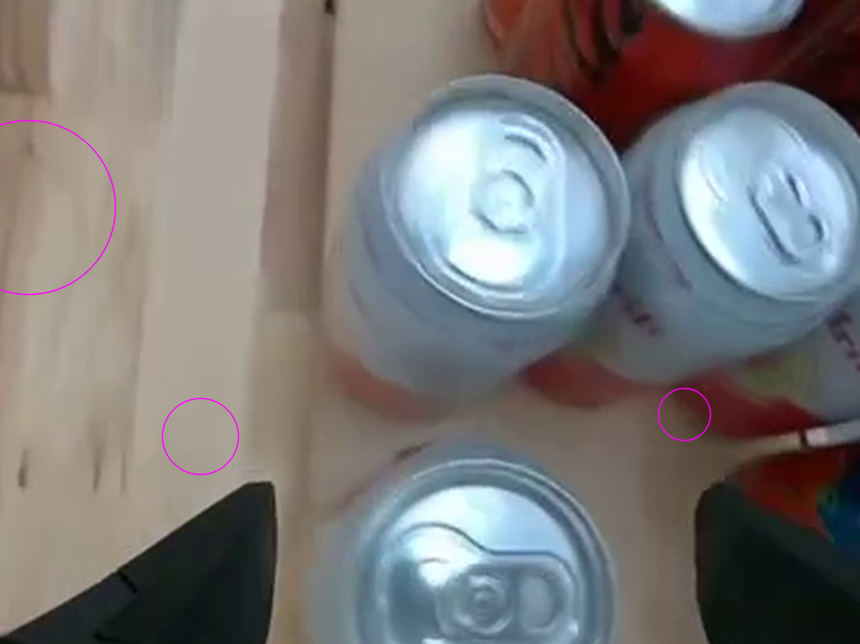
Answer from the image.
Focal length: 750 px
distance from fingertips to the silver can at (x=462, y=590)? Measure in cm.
From the fingertips, the distance to the silver can at (x=462, y=590) comes to 3.6 centimetres.

